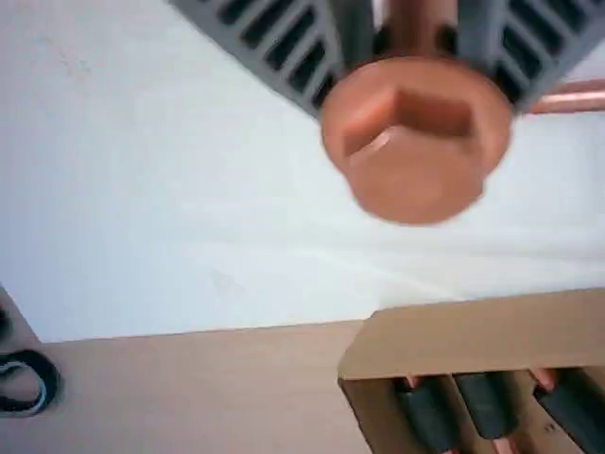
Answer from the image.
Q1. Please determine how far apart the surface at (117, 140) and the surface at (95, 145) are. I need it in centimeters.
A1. About 1.2 centimeters, straight-line.

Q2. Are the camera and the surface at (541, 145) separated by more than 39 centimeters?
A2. no

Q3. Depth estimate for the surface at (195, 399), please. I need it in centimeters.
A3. The camera is 23.5 centimeters from the surface at (195, 399).

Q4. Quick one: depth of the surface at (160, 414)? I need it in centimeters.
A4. Maybe 23.7 centimeters.

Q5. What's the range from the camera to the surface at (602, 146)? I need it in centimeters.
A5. Roughly 16.6 centimeters.

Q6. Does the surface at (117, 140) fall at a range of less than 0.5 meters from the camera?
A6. yes

